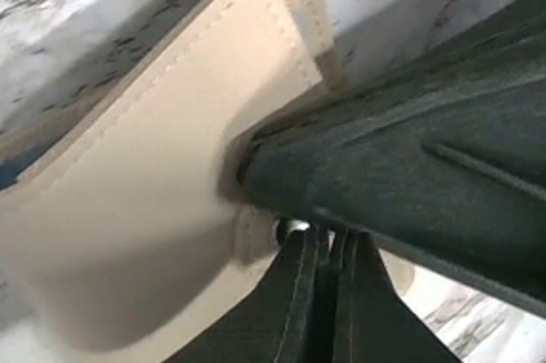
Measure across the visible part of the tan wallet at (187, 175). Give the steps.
Real span ≈ 8.3 cm
Opposite edges: (21, 291), (340, 70)
Span in the image = √((340 - 21)² + (291 - 70)²) = 388 px
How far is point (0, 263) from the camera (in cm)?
13.3
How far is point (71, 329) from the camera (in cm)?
13.7
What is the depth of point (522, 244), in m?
0.163
